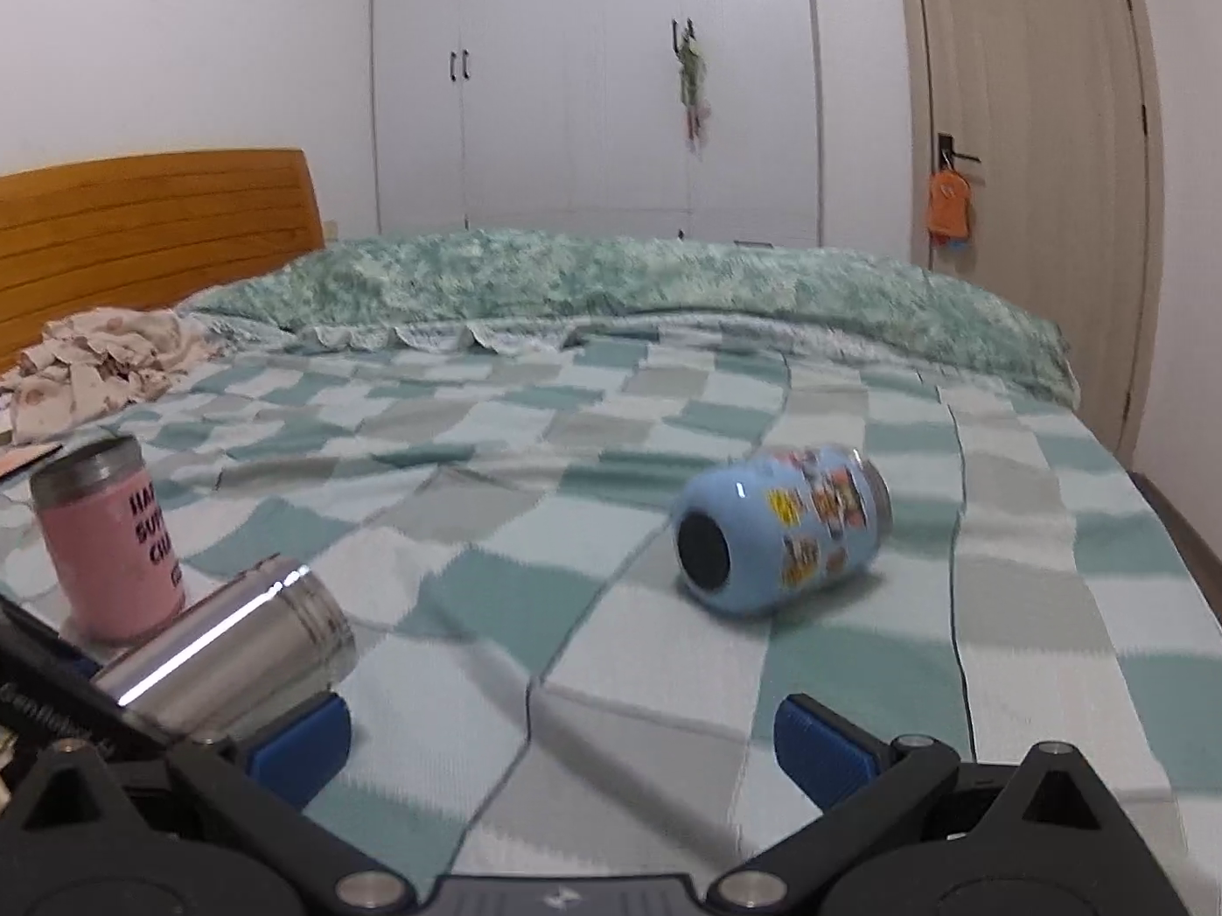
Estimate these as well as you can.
What distance is the steel cup at (231, 657) from the camera at?
22.4cm.
What distance is the white wardrobe at (589, 70) from the camera at?
183.9cm.
What distance is the pale blue stickered cup at (783, 529) from the camera at?
31.7cm.
What distance is the pink steel-rimmed cup at (108, 543) from the camera at?
31.0cm.
What's the minimum gripper opening that fits around the pale blue stickered cup at (783, 529)?
8.3cm.
